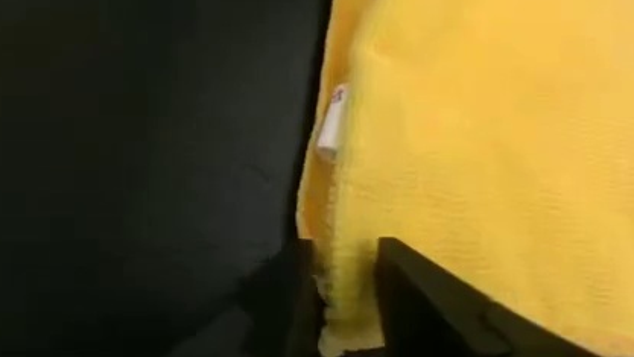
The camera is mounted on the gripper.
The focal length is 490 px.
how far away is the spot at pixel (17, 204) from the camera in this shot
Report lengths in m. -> 0.105 m
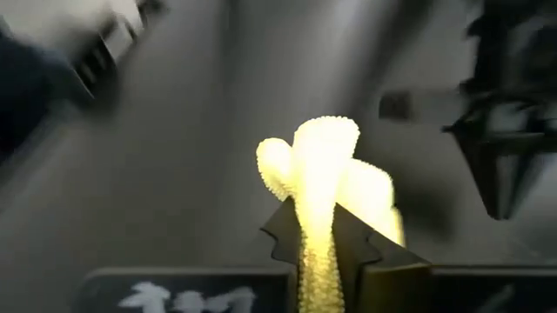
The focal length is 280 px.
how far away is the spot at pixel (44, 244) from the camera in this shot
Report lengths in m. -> 0.171 m
